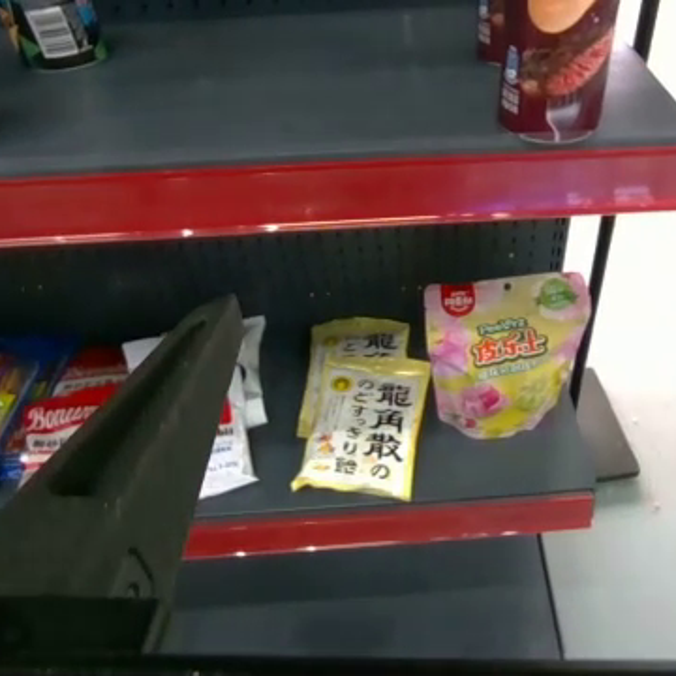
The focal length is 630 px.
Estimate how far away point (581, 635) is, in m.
1.204
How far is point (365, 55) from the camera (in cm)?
51.5
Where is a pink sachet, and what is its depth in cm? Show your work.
Position in the image: (506, 357)
Edges: (433, 364), (577, 349)
Apparent span = sqrt((577 - 433)**2 + (364 - 349)**2) = 145 px
True span ~ 16.4 cm
Distance = focal length * true span / apparent span = 630 * 16.4 / 145 = 71.3 cm
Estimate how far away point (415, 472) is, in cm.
72.6
